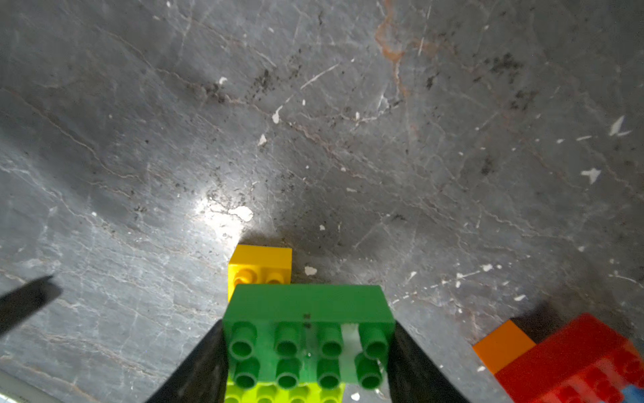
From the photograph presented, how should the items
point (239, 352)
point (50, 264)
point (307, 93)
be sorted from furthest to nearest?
point (50, 264)
point (307, 93)
point (239, 352)

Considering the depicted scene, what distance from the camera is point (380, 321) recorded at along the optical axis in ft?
0.291

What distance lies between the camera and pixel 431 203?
0.421 ft

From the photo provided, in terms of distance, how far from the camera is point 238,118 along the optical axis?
0.360ft

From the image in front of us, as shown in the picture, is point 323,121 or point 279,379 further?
point 323,121

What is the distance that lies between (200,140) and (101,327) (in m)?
0.132

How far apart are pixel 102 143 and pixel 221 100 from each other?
62 millimetres

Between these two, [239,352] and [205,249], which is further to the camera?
[205,249]

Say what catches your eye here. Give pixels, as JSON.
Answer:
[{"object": "red brick", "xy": [585, 352]}]

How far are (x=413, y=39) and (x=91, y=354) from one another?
0.256m

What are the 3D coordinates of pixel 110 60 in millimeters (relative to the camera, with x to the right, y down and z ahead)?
(-89, -58, 100)

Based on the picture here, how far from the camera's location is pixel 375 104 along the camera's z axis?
0.111 metres

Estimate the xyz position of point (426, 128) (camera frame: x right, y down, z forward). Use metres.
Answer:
(0.059, -0.035, 0.115)

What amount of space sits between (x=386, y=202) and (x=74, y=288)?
0.619 ft

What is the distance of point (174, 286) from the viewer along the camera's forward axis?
13.6cm

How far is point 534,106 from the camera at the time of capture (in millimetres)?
115

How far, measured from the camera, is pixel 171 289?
13.7 centimetres

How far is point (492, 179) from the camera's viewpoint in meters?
0.126
